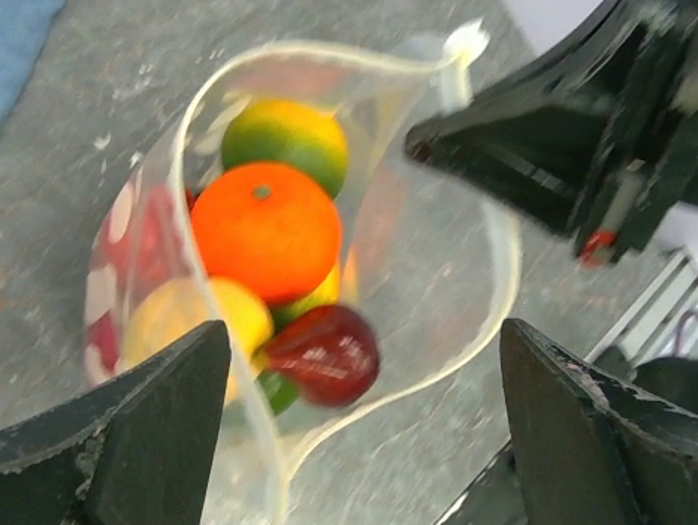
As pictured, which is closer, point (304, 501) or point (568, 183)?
point (568, 183)

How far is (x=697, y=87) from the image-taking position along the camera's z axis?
151mm

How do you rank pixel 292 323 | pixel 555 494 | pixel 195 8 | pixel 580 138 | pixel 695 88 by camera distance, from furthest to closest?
pixel 195 8
pixel 292 323
pixel 580 138
pixel 695 88
pixel 555 494

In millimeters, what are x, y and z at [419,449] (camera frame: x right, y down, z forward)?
(56, 148, 461)

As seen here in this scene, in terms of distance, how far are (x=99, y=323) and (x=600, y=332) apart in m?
0.489

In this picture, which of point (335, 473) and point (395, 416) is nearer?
point (335, 473)

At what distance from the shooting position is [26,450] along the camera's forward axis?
0.237 feet

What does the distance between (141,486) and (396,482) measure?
383 millimetres

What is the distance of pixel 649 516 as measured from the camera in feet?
0.223

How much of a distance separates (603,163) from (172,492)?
168mm

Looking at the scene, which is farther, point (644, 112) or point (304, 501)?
point (304, 501)

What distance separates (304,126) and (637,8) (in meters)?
0.197

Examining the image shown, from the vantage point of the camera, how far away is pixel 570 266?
61.1 centimetres

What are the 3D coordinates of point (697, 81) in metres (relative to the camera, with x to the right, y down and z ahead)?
(0.093, -0.049, 0.151)

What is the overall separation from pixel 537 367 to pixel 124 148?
1.244 feet

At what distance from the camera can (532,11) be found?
0.704 meters

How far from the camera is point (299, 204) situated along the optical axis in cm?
28.4

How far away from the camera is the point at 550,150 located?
215mm

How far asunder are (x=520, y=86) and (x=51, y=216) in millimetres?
310

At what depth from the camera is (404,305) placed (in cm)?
49.4

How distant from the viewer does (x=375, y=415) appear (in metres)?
0.452

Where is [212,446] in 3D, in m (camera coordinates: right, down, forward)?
(-0.030, 0.041, 0.130)

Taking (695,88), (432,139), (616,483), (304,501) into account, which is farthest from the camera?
(304,501)
